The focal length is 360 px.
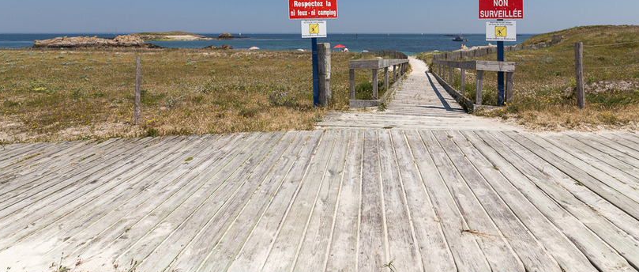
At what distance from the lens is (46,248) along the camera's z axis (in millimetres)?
2955

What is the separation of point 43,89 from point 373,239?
2002 cm

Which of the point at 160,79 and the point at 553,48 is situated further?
the point at 553,48

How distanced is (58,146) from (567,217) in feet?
23.1

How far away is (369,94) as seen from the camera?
10394mm

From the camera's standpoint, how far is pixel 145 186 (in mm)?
4180

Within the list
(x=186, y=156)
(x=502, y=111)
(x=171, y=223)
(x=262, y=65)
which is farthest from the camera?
(x=262, y=65)

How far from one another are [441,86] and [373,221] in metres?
13.9

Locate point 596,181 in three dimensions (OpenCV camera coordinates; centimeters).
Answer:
(302, 49, 372)

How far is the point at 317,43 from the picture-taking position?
9.12 meters

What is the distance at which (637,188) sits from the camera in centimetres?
348

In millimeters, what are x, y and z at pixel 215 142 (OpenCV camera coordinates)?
(-1649, 105, 5969)

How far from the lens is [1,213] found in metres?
3.60

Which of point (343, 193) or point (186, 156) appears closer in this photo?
point (343, 193)

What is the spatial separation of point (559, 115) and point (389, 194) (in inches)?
211

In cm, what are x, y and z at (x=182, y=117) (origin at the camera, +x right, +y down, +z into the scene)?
(-332, -46, 921)

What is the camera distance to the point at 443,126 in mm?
6836

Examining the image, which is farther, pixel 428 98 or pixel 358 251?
pixel 428 98

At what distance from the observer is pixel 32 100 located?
1403cm

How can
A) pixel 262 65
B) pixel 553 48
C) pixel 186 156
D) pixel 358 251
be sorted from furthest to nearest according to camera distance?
pixel 553 48
pixel 262 65
pixel 186 156
pixel 358 251

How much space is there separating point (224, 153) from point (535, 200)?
3.97 metres

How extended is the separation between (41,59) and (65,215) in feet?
146

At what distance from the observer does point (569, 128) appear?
618 cm
